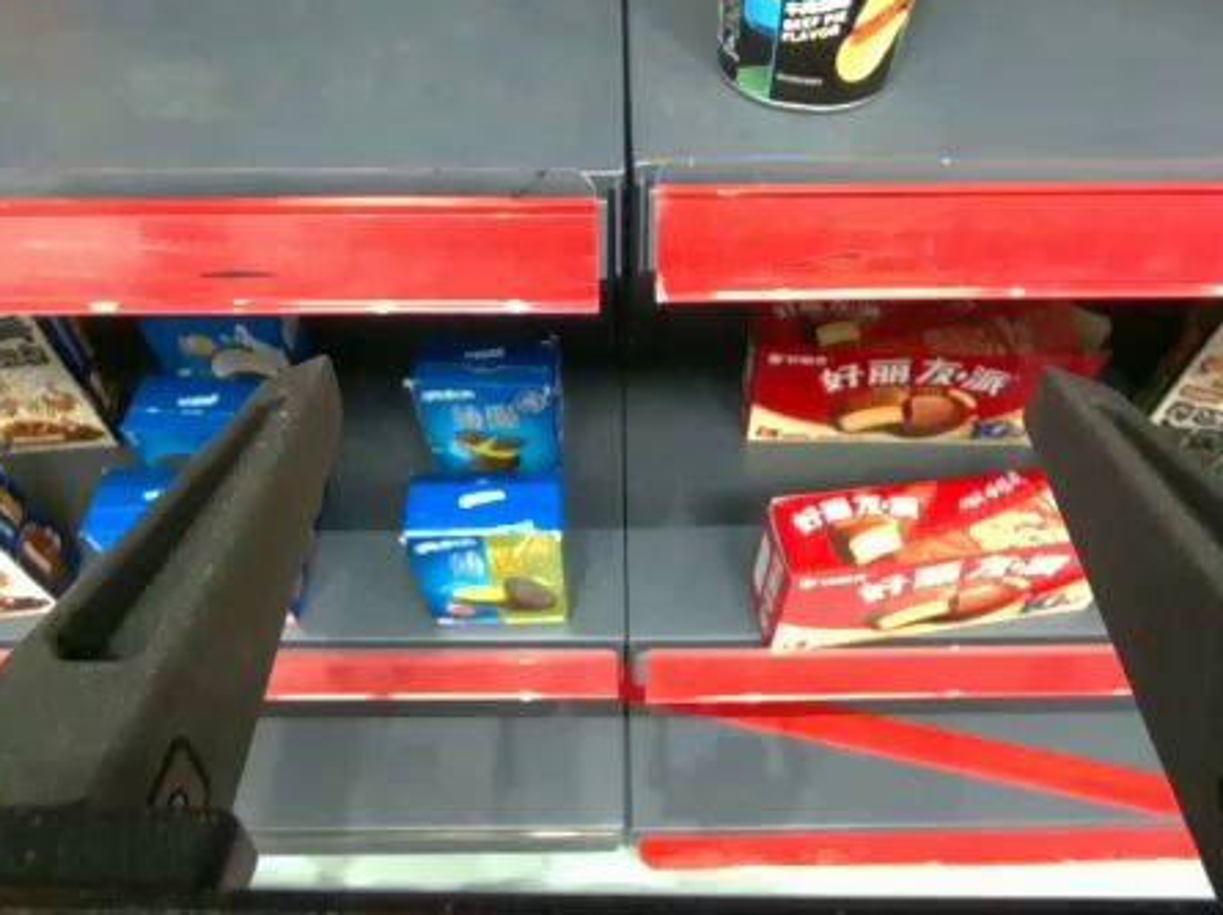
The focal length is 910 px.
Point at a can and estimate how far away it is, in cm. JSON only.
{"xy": [831, 6], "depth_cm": 31.7}
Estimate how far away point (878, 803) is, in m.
0.841
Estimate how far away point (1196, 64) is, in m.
0.363
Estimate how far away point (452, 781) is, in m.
0.882
